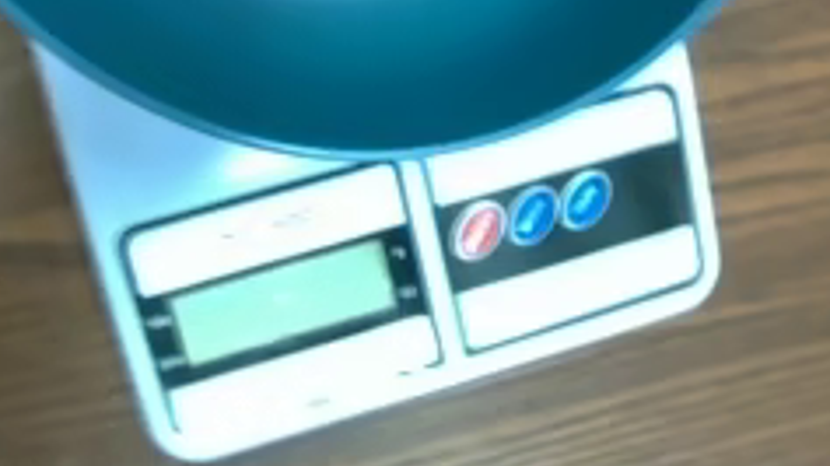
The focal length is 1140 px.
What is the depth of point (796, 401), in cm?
33.0
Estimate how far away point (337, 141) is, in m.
0.192
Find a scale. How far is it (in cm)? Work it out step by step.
Location: (327, 289)
Edge pixels: (96, 263), (694, 97)
Size in pixels = sqrt((694 - 96)^2 + (263 - 97)^2) = 621 px
Real size: about 15.2 cm
Distance = focal length * real size / size in pixels = 1140 * 15.2 / 621 = 27.9 cm
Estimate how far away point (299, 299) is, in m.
0.275
